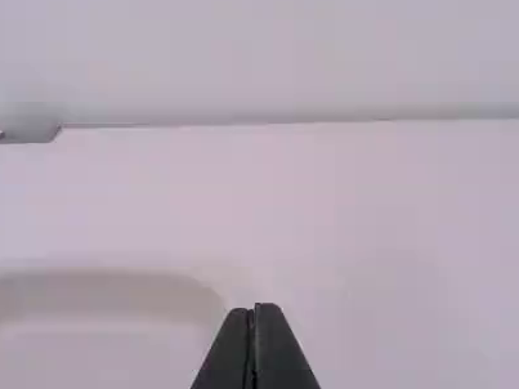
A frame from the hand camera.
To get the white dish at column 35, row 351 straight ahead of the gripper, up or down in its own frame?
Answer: Down.
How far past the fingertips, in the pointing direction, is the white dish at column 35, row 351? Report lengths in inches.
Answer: 6.2 inches.
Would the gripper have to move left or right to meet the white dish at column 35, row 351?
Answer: Left.
